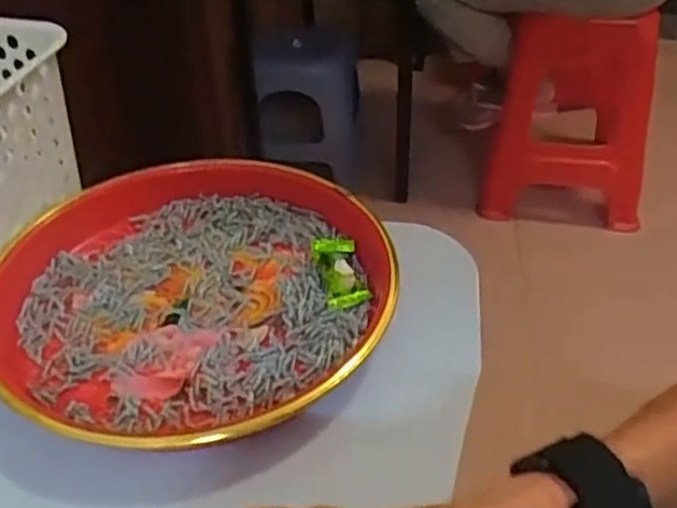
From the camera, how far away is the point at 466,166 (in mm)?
1929

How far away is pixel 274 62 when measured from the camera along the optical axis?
1823mm

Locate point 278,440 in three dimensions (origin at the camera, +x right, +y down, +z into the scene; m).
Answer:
(-0.028, 0.088, 0.347)

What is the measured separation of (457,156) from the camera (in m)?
1.91

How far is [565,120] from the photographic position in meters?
2.17

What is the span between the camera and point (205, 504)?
327 millimetres

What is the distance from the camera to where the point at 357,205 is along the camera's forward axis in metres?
0.45

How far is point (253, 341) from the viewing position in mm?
393

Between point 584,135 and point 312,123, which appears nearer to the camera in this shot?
point 312,123

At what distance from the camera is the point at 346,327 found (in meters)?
0.40

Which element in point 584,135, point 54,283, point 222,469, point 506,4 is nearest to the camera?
point 222,469

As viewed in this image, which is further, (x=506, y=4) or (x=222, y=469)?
(x=506, y=4)

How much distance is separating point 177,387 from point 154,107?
1.56 m

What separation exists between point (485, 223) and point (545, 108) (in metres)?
0.33

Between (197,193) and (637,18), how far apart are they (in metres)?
1.29

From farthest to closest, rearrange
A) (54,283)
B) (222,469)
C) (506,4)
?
1. (506,4)
2. (54,283)
3. (222,469)

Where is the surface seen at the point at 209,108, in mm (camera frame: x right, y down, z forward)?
(-322, -364, 1851)

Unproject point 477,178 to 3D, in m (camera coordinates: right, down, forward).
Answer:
(0.368, -0.201, 1.957)

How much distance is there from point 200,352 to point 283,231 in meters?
0.10

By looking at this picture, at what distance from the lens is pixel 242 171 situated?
479mm

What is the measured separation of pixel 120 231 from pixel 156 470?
0.18 meters

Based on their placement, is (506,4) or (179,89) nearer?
(506,4)
